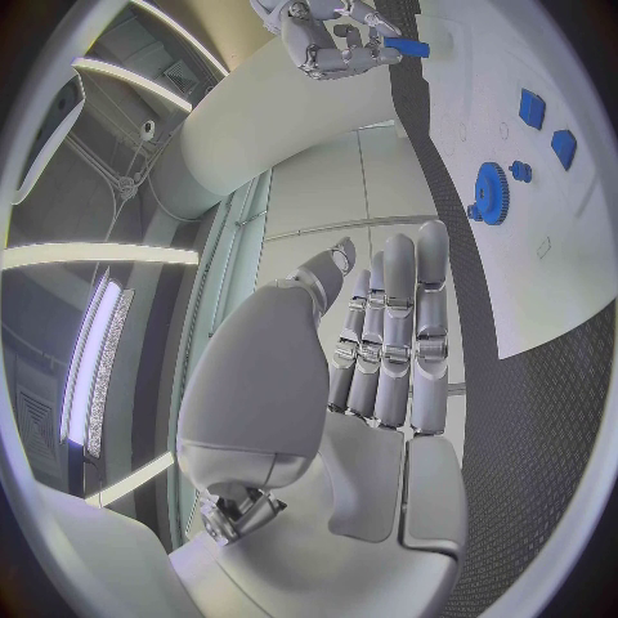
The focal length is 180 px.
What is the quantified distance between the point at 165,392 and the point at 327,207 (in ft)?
6.48

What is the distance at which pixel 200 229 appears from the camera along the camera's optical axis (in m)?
1.56

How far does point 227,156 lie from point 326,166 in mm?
841

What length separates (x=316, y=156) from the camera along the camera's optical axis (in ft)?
4.66

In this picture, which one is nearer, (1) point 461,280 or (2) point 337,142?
(1) point 461,280

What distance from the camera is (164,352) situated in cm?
137.5

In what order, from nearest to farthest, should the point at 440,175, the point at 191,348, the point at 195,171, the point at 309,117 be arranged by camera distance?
the point at 440,175, the point at 309,117, the point at 195,171, the point at 191,348

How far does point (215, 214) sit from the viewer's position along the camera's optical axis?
1.53 metres

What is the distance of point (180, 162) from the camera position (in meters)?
1.06

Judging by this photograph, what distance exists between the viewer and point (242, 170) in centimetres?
124.4

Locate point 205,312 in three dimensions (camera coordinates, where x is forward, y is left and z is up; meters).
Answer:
(1.542, 1.056, -0.015)

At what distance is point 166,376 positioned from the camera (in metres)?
1.30

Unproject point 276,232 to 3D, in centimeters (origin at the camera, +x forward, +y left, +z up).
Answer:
(138.8, 30.2, 52.2)

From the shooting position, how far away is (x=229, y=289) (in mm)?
1654

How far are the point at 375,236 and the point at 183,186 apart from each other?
1.71 metres

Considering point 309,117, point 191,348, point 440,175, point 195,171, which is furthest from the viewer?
point 191,348

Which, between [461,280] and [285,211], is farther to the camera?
[285,211]

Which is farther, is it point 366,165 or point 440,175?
point 366,165

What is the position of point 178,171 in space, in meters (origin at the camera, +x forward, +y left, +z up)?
(1.108, 1.198, 0.993)

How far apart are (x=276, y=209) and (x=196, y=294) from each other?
981mm

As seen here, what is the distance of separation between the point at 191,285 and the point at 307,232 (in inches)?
45.16

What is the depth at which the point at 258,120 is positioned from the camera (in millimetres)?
917

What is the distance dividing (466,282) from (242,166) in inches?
62.86
